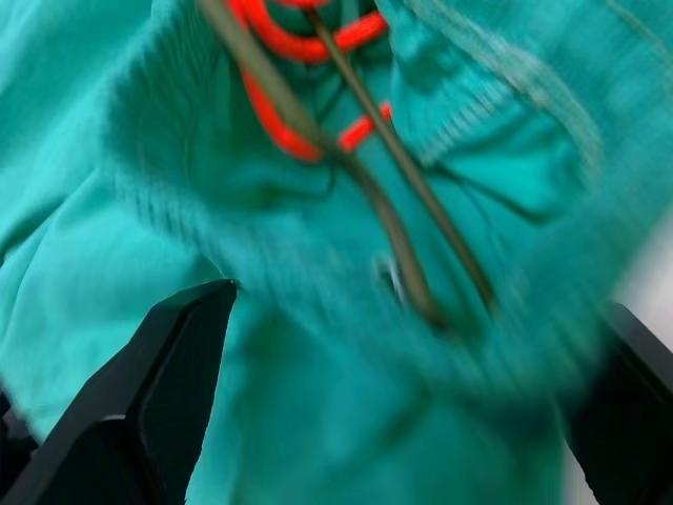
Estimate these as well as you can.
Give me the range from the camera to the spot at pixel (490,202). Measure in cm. The spot at pixel (490,202) sits about 10.6 centimetres away.
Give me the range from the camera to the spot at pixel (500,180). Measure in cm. The spot at pixel (500,180) sits about 10.5 centimetres away.
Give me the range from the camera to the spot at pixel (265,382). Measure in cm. The spot at pixel (265,382) sits about 10.1 centimetres away.
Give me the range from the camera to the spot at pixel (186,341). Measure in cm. The spot at pixel (186,341) sits about 7.4 centimetres away.
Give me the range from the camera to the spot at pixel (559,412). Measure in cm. The spot at pixel (559,412) sits about 7.8 centimetres away.
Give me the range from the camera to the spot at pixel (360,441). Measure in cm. The spot at pixel (360,441) sits about 9.7 centimetres away.
